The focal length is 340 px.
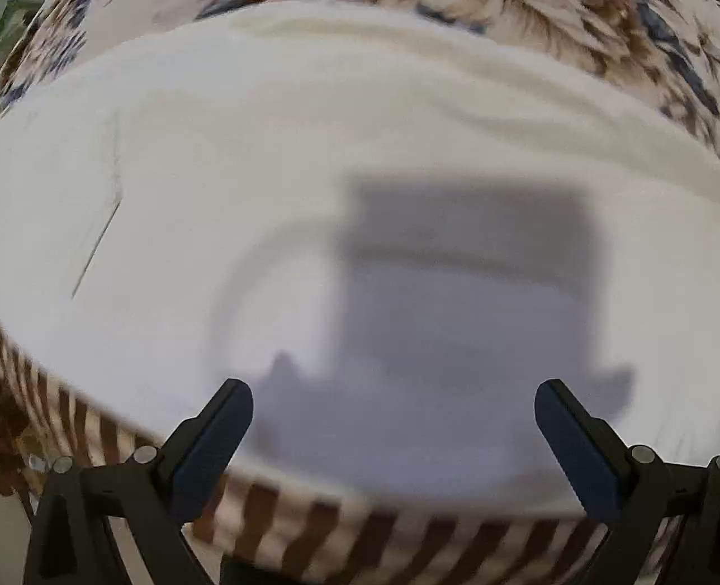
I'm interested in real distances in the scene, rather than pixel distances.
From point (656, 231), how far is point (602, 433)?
0.760 feet

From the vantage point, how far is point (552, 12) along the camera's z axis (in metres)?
0.21

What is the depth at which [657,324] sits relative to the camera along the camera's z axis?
19.3 cm

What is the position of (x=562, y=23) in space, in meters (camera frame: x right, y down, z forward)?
(0.190, -0.265, 0.211)

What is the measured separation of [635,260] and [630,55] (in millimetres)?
229

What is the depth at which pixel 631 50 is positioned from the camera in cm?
19.9

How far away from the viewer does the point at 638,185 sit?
0.20m

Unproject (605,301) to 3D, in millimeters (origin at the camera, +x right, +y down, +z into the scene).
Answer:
(174, 9, 198)

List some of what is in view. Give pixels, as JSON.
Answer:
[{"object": "white pants", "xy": [334, 170]}]

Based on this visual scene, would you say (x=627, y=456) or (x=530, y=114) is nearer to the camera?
(x=627, y=456)

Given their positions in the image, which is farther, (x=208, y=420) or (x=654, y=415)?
(x=654, y=415)

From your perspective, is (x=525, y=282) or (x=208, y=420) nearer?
(x=208, y=420)

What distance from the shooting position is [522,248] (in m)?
0.20

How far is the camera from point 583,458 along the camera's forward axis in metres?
0.07

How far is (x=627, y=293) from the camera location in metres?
0.20

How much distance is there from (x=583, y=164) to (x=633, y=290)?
0.10 m

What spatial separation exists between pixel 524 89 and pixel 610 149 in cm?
8.8

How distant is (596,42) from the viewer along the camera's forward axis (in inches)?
8.10
